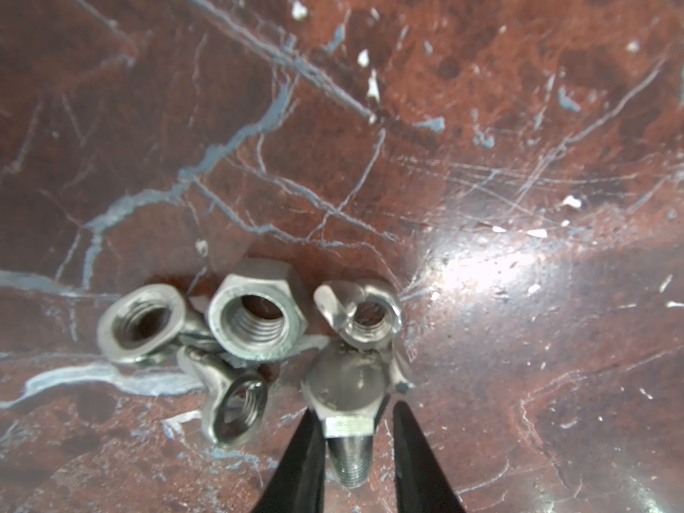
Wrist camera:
[INFO] closer: the surface at (648, 472) or the surface at (632, 194): the surface at (632, 194)
[INFO] closer: the silver screw seen at (345, 448) or the surface at (535, 399): the silver screw seen at (345, 448)
[INFO] the surface at (600, 203) to the silver screw seen at (345, 448) dist: 94 mm
